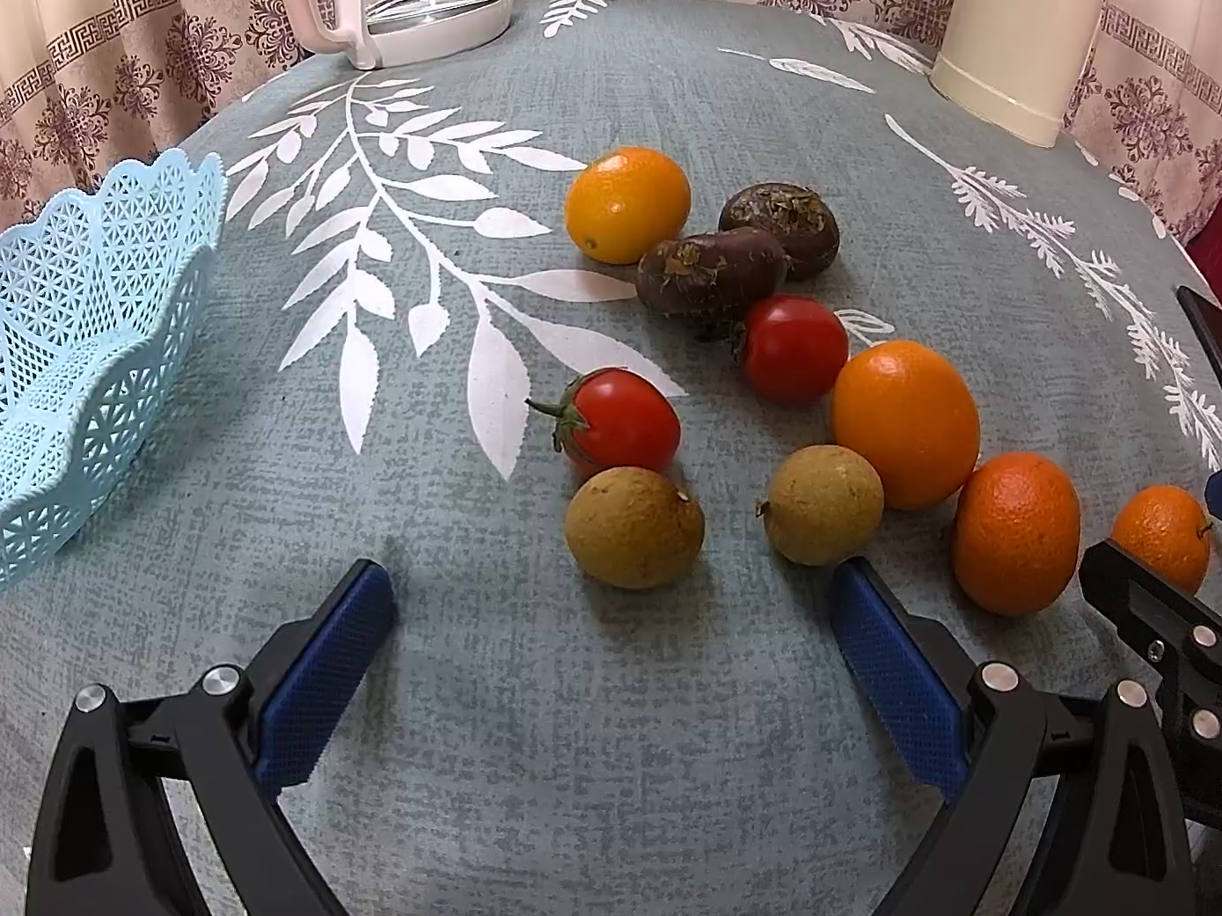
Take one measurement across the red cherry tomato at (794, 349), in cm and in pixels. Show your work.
Actual size ≈ 2.8 cm
Edges: (786, 404), (802, 297)
Size in pixels = √((802 − 786)² + (404 − 297)²) = 108 px
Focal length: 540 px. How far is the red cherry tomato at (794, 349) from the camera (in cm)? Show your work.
Distance from the camera = focal length × actual size / size in pixels = 540 × 2.8 / 108 = 14.0 cm
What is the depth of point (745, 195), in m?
0.173
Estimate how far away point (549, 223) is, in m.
0.191
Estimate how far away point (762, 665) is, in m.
0.101
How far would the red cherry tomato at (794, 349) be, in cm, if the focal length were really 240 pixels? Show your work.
Distance from the camera = focal length × actual size / size in pixels = 240 × 2.8 / 108 = 6.2 cm
